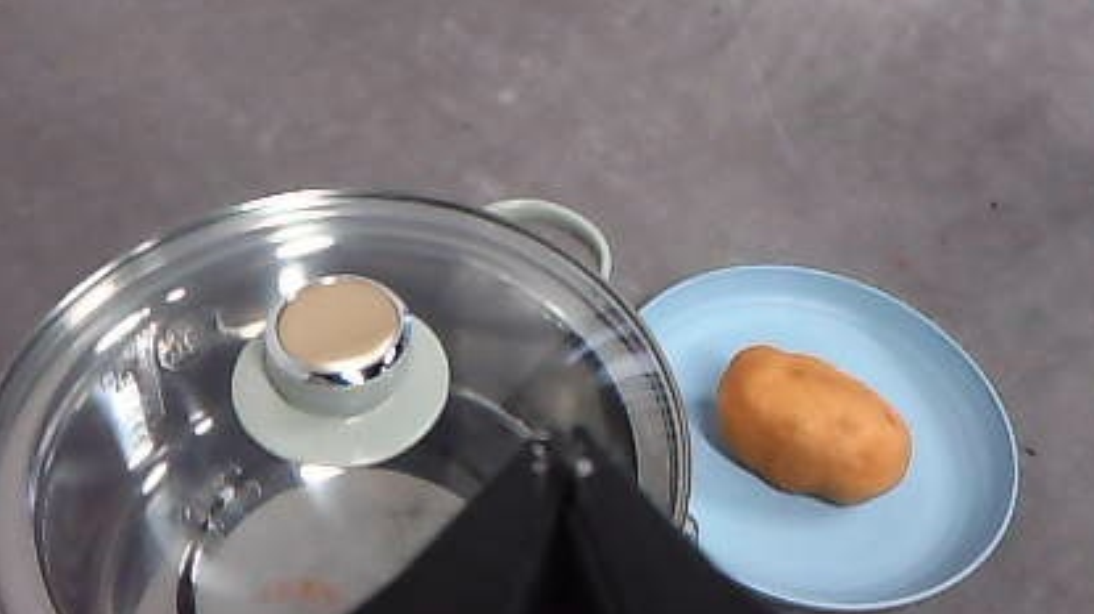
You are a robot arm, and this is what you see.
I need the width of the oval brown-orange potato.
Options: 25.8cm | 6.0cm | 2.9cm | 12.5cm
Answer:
6.0cm
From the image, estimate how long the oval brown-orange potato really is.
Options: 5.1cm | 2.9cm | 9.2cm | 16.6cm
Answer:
9.2cm
